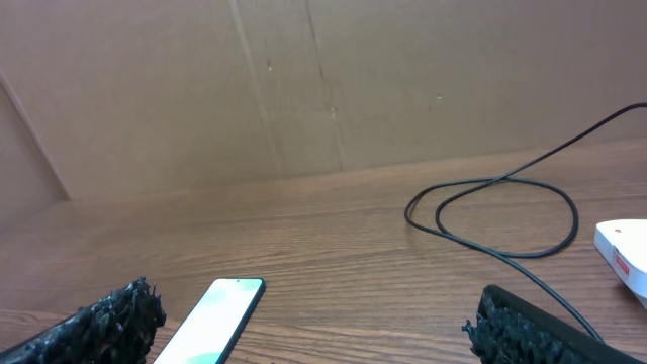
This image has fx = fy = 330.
depth of the white adapter
Answer in cm.
Answer: 30.0 centimeters
can u tell if the white adapter is left or right of gripper
Answer: right
Does the phone lie on the left-hand or right-hand side of the gripper?
Answer: left
From where this photo was taken, how far away is the phone, in cm?
Answer: 33.7 centimeters
